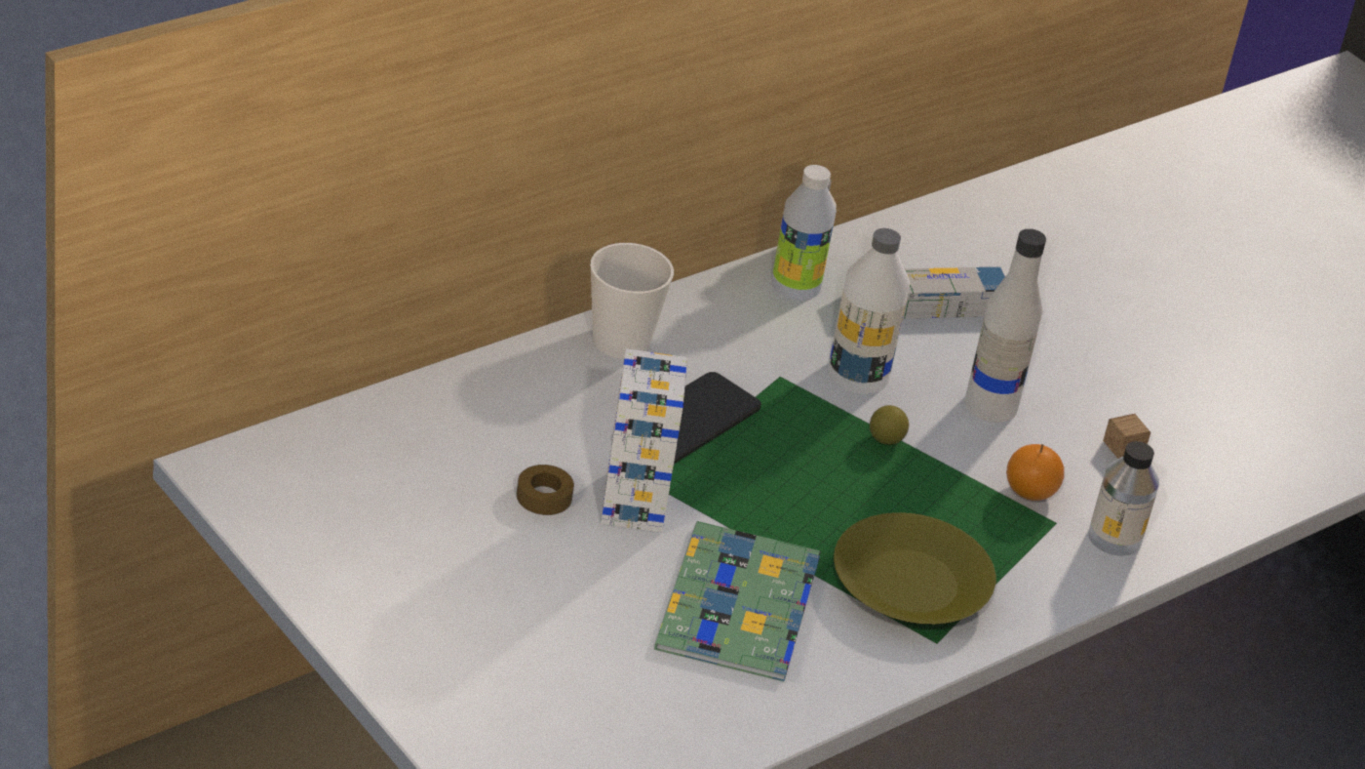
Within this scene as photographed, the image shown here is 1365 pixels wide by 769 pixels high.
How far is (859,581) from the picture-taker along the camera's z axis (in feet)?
10.052

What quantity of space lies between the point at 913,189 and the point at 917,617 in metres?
1.061

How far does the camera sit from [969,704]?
388.2cm

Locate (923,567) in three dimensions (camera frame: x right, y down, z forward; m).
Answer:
(0.249, 0.188, 3.101)

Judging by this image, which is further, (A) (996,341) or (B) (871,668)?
(A) (996,341)

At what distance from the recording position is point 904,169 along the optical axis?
3.928 meters

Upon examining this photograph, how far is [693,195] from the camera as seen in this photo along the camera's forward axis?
12.119 ft

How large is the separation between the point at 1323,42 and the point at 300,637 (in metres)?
2.955

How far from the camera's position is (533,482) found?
3.120 m

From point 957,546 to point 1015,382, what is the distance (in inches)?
9.82

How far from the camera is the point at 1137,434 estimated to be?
3274 millimetres

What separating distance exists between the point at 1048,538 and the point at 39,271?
5.862ft

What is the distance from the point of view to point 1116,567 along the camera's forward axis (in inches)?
123.90

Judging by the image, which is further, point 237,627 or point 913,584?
point 237,627

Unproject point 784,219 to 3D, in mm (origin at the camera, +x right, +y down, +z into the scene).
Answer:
(115, -187, 3399)

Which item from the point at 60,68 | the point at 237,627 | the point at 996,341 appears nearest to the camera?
the point at 60,68

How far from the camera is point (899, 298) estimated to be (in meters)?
3.250

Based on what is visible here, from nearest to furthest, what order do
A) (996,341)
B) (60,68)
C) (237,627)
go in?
(60,68) → (996,341) → (237,627)

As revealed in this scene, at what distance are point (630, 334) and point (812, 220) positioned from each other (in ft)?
0.839

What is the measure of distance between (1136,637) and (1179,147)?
676 millimetres

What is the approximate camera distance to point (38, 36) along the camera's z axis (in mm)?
4812

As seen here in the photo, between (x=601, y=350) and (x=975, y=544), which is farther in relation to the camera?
(x=601, y=350)

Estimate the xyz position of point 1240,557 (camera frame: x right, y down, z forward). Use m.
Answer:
(0.595, 0.184, 3.203)
